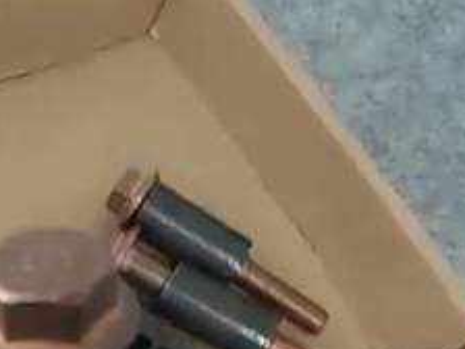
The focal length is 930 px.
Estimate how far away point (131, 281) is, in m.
0.275
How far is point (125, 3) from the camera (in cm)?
32.3
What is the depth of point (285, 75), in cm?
30.2
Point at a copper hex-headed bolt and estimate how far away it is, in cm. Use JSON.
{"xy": [175, 223], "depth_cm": 28.2}
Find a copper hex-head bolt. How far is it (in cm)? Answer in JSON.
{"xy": [50, 312], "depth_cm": 10.4}
